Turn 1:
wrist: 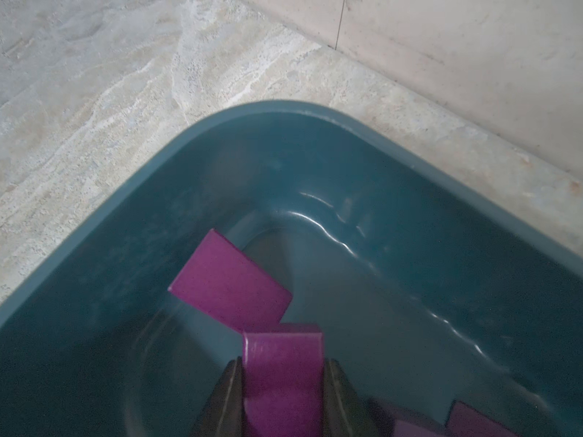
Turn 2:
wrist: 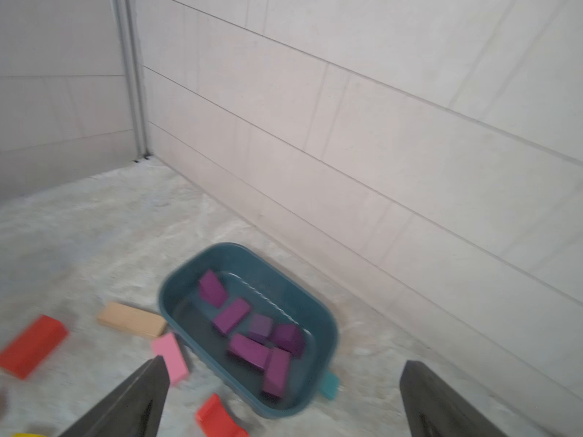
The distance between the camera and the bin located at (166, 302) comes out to 0.355 m.
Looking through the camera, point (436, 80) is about 0.319 m away.
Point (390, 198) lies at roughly 0.402 m from the camera.
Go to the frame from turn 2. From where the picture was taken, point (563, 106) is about 0.274 m away.
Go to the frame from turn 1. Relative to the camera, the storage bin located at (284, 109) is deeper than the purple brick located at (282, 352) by 0.026 m.
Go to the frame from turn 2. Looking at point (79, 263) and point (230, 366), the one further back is point (79, 263).
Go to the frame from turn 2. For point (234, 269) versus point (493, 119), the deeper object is point (234, 269).
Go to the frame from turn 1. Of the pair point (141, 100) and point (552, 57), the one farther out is point (141, 100).
